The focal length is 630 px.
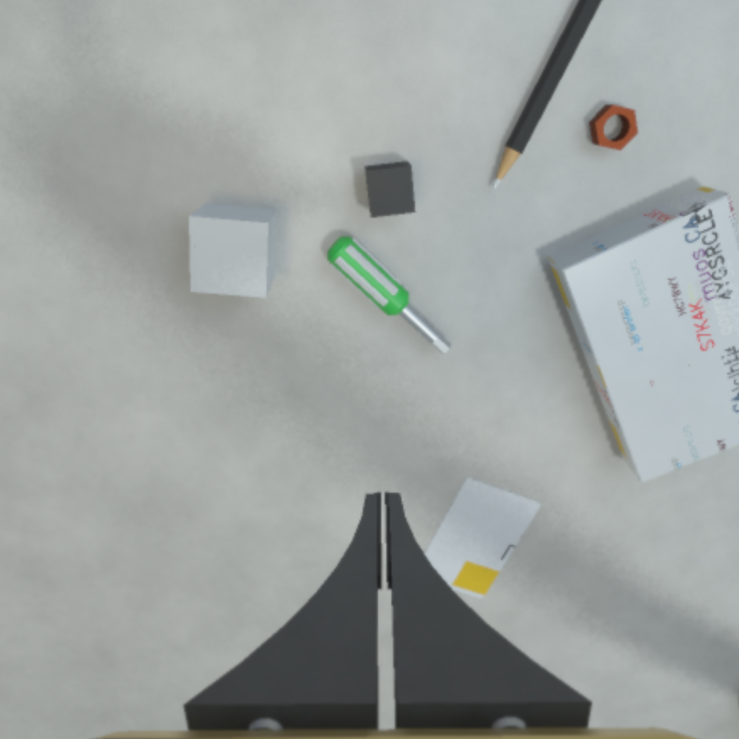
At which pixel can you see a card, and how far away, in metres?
[480, 535], 0.416 metres

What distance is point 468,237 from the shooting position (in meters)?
0.335

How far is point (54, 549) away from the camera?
1.361ft

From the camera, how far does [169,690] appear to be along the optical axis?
1.543 ft

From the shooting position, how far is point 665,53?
301 mm

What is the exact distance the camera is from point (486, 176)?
32.3 cm

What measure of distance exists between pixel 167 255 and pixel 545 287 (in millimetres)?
207

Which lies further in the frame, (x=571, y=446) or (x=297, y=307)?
(x=571, y=446)

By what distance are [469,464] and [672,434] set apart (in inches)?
4.62

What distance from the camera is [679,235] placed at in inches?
12.19

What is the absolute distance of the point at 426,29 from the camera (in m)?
0.295

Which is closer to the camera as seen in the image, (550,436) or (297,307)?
(297,307)

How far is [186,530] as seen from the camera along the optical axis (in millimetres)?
411

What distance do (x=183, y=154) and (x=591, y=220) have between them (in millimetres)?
215

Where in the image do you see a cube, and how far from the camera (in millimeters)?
(390, 189), 303 millimeters

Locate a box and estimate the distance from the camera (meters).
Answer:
[672,333], 0.331 meters

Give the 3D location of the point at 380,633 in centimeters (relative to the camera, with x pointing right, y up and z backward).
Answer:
(0.8, -18.8, -45.1)

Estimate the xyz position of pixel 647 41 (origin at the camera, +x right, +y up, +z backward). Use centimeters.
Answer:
(13.3, 15.7, -29.8)

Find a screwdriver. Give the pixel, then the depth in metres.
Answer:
[380, 287], 0.328 metres

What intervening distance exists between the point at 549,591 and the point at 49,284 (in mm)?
372

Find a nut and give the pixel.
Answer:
(625, 132)

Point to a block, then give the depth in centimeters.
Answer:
[233, 250], 29.9 centimeters
